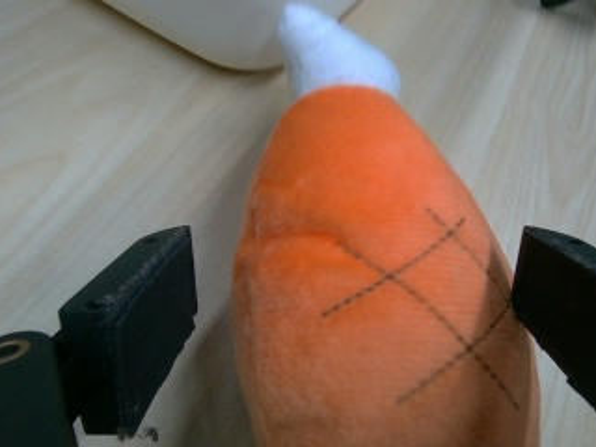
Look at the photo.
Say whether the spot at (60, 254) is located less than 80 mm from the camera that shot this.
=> Nope.
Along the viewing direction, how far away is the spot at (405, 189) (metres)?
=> 0.085 m.
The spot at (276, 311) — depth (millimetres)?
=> 79 mm.
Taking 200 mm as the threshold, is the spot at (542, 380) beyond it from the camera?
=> Nope.
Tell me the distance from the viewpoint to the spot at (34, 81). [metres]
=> 0.151 m.
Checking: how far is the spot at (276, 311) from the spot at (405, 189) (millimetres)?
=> 37 mm.
